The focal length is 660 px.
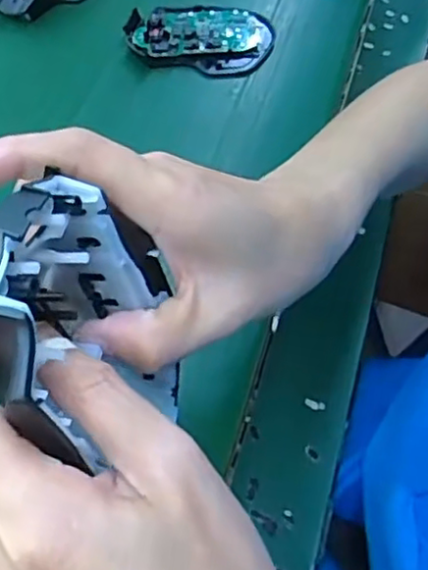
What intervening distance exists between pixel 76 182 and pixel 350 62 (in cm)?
39.4

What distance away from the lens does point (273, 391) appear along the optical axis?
0.399 meters

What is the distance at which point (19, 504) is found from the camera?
0.526ft

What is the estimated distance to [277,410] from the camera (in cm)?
39.5

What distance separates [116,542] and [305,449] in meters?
0.235

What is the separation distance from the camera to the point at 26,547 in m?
0.161

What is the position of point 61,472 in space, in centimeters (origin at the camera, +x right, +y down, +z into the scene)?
(-3.9, 4.7, 17.1)

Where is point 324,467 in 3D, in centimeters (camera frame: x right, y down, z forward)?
(5.5, 9.5, 38.7)

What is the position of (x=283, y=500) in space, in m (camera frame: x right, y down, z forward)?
(0.033, 0.110, 0.376)

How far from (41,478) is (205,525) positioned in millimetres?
45

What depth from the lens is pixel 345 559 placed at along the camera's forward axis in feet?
1.384

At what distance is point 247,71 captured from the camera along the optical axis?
0.504 metres

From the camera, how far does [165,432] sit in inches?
7.39

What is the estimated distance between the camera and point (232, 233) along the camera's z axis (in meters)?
0.221

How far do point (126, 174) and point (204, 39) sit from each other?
33.5 centimetres

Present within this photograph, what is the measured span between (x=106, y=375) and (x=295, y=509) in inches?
8.53

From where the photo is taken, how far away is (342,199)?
27.1 cm
